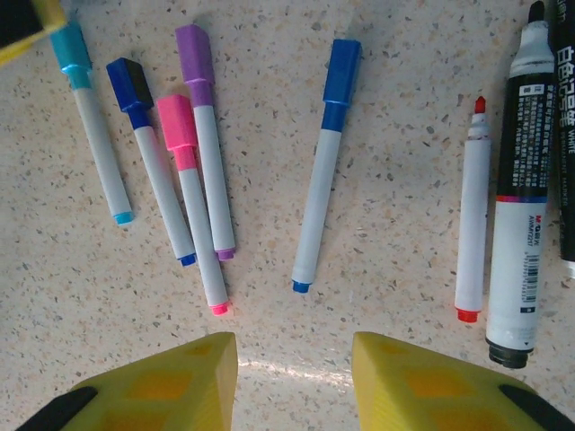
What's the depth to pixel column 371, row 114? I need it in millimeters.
I'd say 149 mm.
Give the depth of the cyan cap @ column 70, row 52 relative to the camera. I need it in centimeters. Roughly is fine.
Approximately 18 cm.
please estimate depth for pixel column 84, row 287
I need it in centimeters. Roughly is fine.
Depth: 20 cm.
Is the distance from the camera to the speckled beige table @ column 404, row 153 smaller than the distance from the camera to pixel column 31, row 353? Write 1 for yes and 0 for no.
1
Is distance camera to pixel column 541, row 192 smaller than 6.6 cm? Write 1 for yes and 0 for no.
0
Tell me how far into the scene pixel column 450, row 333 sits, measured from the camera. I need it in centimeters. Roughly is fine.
The camera is 15 cm from pixel column 450, row 333.
